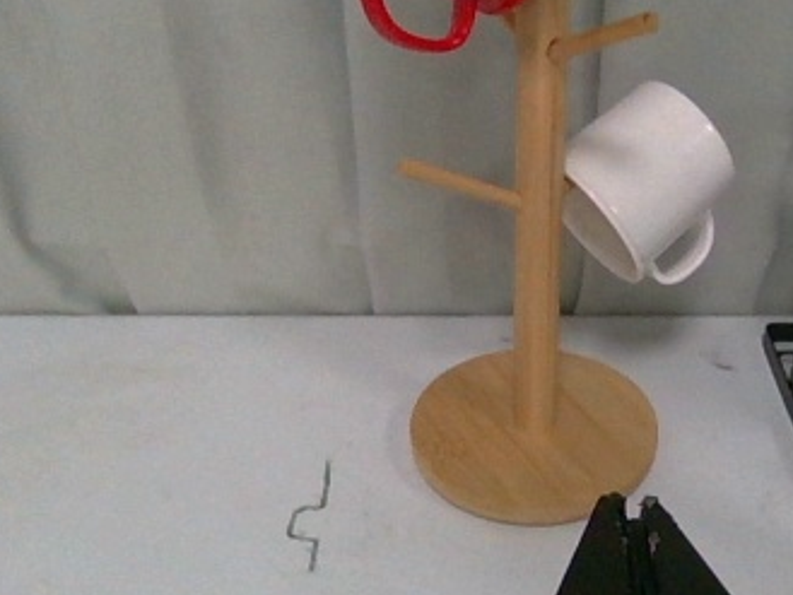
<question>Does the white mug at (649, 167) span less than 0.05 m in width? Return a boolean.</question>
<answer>False</answer>
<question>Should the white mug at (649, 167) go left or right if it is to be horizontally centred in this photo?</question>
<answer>Left.</answer>
